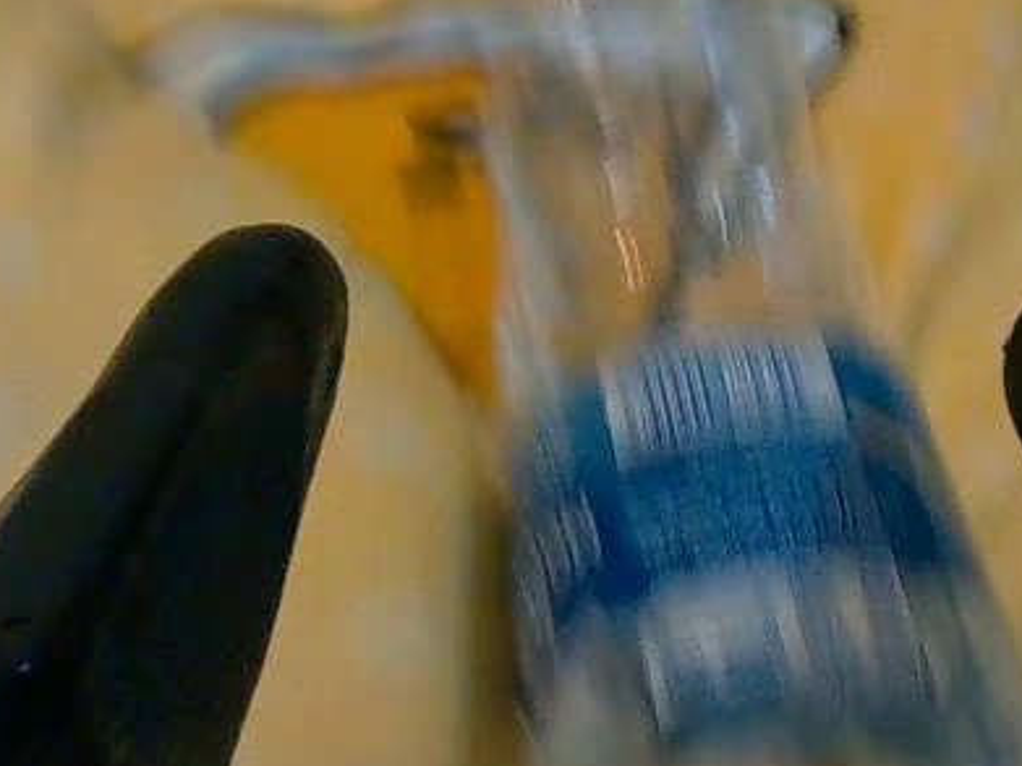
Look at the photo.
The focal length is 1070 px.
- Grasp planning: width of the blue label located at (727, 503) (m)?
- That'd be about 0.05m.
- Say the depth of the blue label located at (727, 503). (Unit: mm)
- 123mm, roughly.
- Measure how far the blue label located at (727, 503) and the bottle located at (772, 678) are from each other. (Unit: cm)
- About 2cm, straight-line.
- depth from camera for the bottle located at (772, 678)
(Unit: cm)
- The bottle located at (772, 678) sits about 11cm away.
